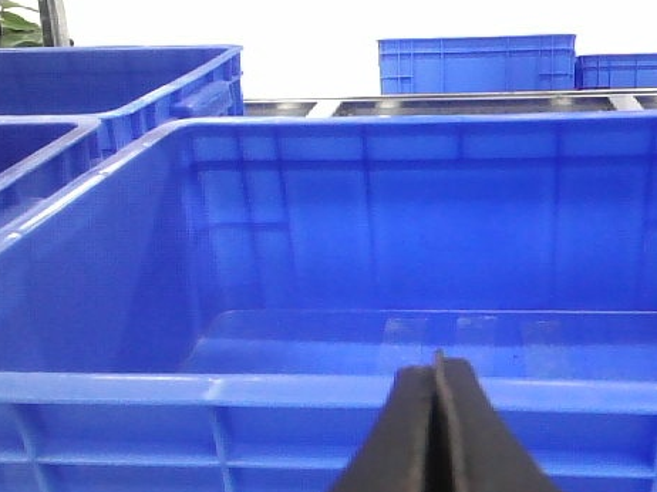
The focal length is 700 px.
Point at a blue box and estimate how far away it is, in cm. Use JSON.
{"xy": [195, 324], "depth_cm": 53.1}
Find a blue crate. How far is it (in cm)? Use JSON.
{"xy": [468, 63], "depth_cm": 153.9}
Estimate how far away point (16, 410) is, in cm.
22.5
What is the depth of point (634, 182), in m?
0.504
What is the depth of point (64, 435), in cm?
23.0
